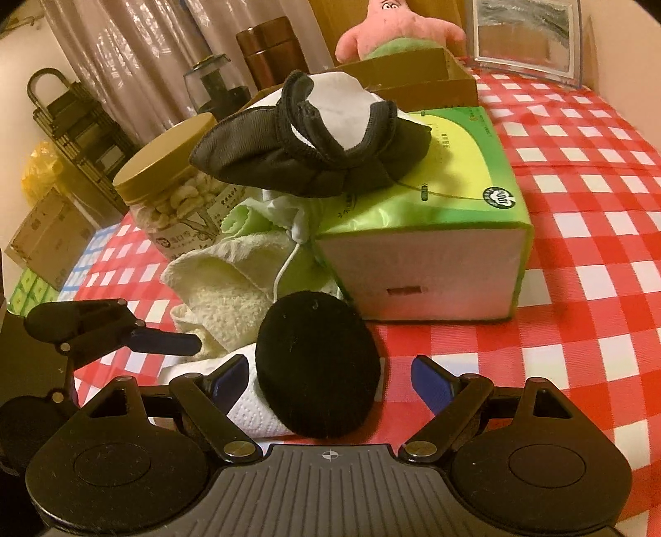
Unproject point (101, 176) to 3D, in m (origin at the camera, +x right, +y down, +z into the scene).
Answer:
(-1.560, -0.746, 1.577)

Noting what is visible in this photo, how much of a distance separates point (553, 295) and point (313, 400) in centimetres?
15.7

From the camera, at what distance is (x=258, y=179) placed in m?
0.119

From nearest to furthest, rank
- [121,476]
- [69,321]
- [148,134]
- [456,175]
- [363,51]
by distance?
1. [121,476]
2. [456,175]
3. [69,321]
4. [363,51]
5. [148,134]

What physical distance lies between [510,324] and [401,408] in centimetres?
8.0

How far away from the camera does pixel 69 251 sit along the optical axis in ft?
3.839

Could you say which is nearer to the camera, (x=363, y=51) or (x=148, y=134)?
(x=363, y=51)

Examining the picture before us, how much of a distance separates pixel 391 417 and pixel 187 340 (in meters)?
0.147

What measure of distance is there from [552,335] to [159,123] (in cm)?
222.3

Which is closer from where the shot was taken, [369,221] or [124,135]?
[369,221]

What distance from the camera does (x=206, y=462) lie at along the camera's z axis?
5.1 cm

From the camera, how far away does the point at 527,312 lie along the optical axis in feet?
0.520

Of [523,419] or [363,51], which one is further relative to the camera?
[363,51]

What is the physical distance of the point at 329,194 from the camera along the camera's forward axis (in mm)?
128

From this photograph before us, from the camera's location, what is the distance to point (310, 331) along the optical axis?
0.153 m

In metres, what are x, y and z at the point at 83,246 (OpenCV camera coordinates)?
(-1.320, -0.208, 1.252)

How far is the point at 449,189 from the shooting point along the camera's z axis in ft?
0.398

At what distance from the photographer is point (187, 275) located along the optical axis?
183 mm

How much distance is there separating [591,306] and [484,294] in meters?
0.086

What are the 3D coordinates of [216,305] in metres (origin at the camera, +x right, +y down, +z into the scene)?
(-0.073, 0.013, 0.189)

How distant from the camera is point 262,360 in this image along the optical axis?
15.2 centimetres

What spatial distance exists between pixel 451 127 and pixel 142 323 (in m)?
0.239

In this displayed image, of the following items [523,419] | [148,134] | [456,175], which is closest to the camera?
[523,419]
